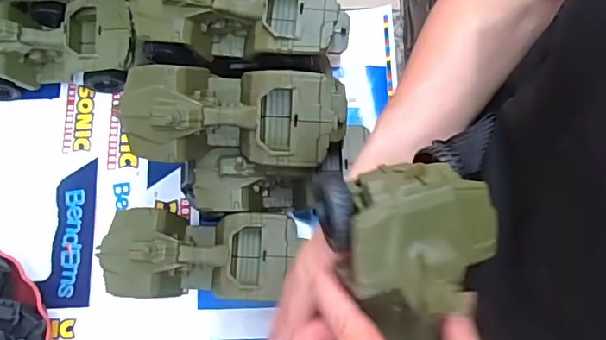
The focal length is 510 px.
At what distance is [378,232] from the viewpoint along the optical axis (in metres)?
0.244

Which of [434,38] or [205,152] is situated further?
[205,152]

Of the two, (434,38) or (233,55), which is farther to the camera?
(233,55)

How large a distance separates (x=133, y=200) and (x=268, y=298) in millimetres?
185

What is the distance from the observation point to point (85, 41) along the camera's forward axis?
1.704 ft

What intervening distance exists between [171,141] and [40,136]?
21.0cm

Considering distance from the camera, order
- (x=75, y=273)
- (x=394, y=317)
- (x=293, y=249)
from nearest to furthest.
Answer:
(x=394, y=317), (x=293, y=249), (x=75, y=273)

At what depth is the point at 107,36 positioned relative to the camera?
496 mm

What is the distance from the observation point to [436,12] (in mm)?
341

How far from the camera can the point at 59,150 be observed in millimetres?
536

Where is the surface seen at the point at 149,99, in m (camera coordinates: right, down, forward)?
(-0.124, -0.057, 0.410)

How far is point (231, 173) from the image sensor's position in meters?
0.458

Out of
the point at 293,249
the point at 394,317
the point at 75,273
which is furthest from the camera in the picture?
the point at 75,273

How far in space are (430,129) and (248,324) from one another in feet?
0.934

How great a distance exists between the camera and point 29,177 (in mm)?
529

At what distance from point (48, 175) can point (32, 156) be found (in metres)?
0.029

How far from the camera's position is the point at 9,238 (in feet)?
1.687

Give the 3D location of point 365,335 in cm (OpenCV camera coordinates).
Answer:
(3.1, 8.1, 25.0)

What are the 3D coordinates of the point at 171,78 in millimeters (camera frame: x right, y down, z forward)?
(-106, -74, 410)

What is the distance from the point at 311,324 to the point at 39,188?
38.2cm

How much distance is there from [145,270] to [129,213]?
5.7cm

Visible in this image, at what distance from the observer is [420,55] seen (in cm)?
33.5
